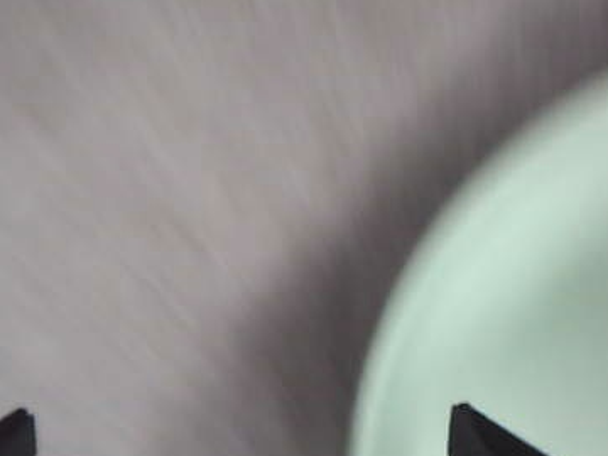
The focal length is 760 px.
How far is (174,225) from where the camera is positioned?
191 millimetres

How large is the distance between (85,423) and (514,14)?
0.15 metres

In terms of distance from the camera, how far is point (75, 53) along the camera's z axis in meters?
0.19

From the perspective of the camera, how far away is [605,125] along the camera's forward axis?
174mm

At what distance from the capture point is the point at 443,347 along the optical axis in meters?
0.18

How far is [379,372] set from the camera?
0.563 feet

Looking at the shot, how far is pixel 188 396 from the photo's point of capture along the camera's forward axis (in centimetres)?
19.1

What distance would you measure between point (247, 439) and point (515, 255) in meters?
0.08

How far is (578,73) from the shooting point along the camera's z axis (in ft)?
0.64

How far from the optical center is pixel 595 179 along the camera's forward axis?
180 millimetres

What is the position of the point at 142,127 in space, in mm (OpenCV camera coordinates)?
(-41, -25, 191)

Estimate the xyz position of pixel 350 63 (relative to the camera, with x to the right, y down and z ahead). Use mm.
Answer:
(11, -41, 192)

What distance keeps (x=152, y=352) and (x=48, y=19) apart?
0.289 feet

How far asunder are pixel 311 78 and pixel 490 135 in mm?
46

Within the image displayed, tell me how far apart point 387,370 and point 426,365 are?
0.01 metres

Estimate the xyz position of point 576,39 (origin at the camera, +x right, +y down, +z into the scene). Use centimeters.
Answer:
(6.6, -4.6, 19.4)

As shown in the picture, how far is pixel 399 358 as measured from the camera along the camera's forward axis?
0.17 m
